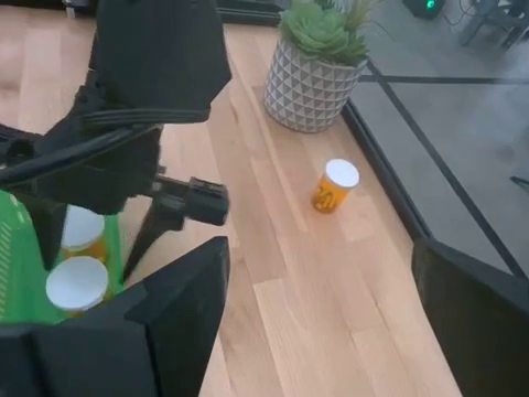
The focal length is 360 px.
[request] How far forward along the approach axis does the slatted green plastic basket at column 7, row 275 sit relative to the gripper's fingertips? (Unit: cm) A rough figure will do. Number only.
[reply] 19
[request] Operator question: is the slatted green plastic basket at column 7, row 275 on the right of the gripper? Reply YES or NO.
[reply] NO
